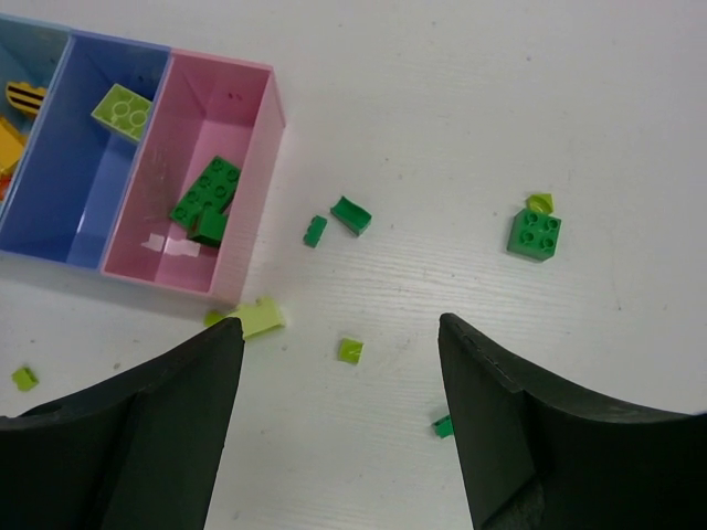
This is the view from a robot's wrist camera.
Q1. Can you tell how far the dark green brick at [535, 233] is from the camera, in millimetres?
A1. About 341 millimetres

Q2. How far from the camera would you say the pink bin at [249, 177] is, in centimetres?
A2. About 30.1 centimetres

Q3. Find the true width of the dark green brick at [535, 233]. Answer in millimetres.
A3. About 35 millimetres

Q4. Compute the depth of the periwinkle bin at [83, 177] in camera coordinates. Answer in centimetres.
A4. About 34.6 centimetres

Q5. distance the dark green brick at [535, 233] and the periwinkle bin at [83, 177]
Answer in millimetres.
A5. About 362 millimetres

